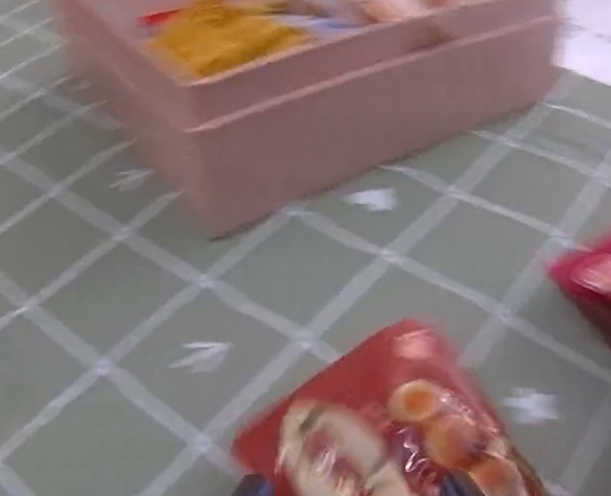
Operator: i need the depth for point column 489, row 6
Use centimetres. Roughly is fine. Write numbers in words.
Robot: Twenty-seven centimetres.
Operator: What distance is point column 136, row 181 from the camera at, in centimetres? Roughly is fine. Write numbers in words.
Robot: Twenty-nine centimetres.
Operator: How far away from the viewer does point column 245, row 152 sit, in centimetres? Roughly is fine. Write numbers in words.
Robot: Twenty-four centimetres.
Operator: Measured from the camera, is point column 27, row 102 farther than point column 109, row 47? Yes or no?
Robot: Yes.
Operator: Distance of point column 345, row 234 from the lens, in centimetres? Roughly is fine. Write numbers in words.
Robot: Twenty-six centimetres.
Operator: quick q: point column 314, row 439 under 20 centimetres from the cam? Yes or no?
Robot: Yes.
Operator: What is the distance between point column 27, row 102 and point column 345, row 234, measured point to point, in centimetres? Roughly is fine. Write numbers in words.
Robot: Twenty-two centimetres.
